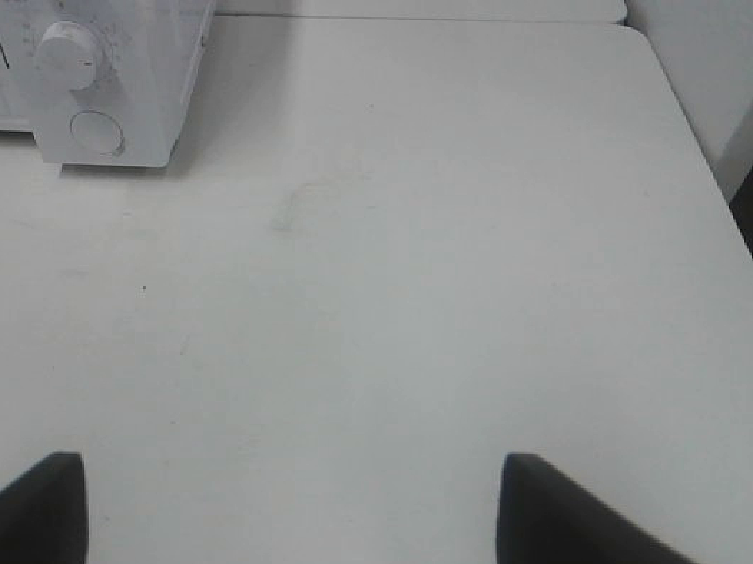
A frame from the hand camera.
### Which direction, left or right, aligns the end effector with the power knob?
left

### what in-plane offset gets the end effector aligned with the microwave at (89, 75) in the wrist cam view
Give it in inches. No need to be exact.
left 5, up 2

### how far till the fingertips are even with the power knob
Give it in inches. No need to be exact. Leave out the unit.
14

### Tell me the along-axis distance from the gripper's tips to the microwave. Give it in inches. No need to be exact. Leave out the unit.
14

